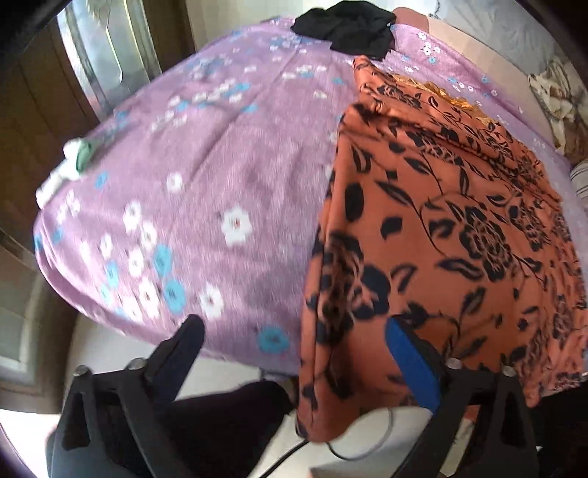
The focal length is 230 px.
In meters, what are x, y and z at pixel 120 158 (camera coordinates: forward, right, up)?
(0.190, -0.202, 0.111)

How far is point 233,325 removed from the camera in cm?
14.0

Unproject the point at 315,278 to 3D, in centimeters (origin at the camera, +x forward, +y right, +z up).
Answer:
(13.7, 1.4, -1.6)

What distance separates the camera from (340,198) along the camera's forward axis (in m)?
0.16

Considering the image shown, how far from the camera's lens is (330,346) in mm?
129

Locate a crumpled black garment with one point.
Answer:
(345, 27)

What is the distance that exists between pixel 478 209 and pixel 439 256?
0.09 metres

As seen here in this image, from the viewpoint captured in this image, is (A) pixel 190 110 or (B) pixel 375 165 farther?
(A) pixel 190 110

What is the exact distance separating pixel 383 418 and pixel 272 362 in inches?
29.25

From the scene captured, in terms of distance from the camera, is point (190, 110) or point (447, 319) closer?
point (447, 319)

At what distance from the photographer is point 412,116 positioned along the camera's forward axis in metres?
0.21

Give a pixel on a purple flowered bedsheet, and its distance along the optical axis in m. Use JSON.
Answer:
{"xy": [191, 191], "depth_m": 0.164}

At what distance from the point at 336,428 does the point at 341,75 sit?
453 millimetres

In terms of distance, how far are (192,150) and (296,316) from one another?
0.18 meters

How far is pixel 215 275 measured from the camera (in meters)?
0.14

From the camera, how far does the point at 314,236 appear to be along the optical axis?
15.5cm

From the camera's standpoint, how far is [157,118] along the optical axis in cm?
22.5

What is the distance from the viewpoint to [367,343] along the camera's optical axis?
128 mm

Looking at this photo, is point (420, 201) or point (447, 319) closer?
point (447, 319)
